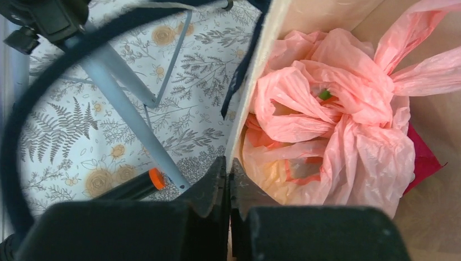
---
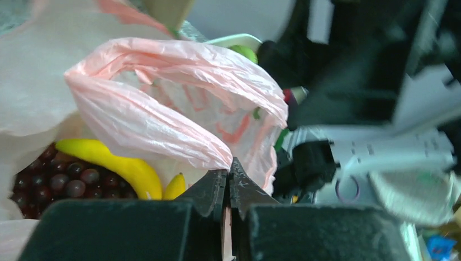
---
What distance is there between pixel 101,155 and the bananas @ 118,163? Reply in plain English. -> The 3D distance between pixel 101,155 and the bananas @ 118,163 comes to 2.3 cm.
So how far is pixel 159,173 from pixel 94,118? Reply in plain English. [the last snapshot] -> The distance separating pixel 159,173 and pixel 94,118 is roughly 21.4 cm.
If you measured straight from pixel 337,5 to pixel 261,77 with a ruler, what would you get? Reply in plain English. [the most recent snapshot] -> The segment joining pixel 337,5 and pixel 261,77 has a length of 13.3 cm.
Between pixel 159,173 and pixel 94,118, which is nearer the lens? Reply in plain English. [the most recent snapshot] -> Looking at pixel 94,118 and pixel 159,173, the camera sits closer to pixel 94,118.
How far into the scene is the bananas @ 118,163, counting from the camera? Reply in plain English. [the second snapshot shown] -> Measured from the camera, the bananas @ 118,163 is 31.5 cm away.
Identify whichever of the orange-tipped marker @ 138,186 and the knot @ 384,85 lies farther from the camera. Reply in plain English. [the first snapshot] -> For the orange-tipped marker @ 138,186 versus the knot @ 384,85, the deeper object is the orange-tipped marker.
